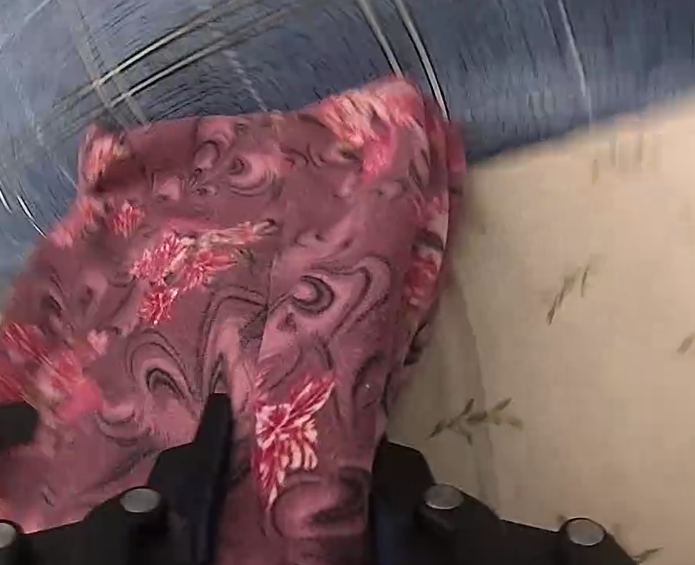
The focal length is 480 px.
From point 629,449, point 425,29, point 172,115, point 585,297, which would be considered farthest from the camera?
point 172,115

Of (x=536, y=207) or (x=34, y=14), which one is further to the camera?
(x=34, y=14)

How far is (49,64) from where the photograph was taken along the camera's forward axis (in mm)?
227

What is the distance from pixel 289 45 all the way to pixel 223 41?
3.4 cm

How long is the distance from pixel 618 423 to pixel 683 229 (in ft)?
0.198

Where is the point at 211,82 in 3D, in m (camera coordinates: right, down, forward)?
(-0.067, -0.102, 0.221)

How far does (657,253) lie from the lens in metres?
0.115

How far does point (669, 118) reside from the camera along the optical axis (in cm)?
13.6

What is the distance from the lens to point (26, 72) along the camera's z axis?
0.232 meters

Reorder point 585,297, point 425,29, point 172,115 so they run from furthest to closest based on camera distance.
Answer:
1. point 172,115
2. point 425,29
3. point 585,297

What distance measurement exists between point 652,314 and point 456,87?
0.135 m

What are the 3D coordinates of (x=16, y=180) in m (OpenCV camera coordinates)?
(-0.238, -0.076, 0.283)

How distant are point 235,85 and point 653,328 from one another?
0.682ft

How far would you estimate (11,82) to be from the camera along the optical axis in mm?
236

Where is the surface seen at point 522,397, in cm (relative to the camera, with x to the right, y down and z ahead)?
(4.5, 2.9, 11.4)

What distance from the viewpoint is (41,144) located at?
0.262 m

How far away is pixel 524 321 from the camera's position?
12.5cm

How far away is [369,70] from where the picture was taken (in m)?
0.204

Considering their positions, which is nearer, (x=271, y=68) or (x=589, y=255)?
(x=589, y=255)

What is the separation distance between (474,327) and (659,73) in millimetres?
154

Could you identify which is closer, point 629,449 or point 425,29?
point 629,449

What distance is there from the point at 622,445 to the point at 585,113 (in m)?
0.150

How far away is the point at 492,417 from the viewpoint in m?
0.115
